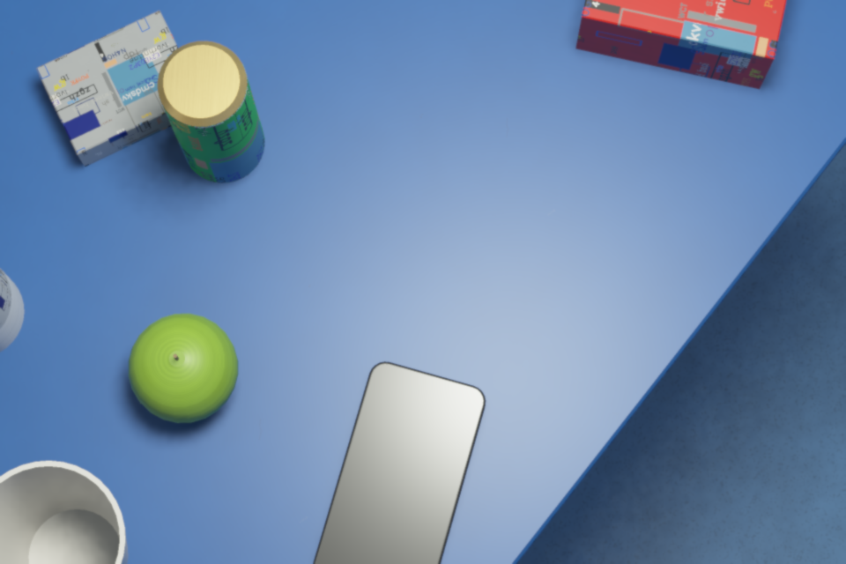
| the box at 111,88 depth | 1.34 m |
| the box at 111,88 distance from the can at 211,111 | 0.14 m |
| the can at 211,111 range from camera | 1.23 m |
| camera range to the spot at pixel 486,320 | 1.33 m |
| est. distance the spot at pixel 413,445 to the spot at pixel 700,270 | 0.22 m |
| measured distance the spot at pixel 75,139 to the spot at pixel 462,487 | 0.33 m |
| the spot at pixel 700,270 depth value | 1.34 m |
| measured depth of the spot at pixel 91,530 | 1.30 m |
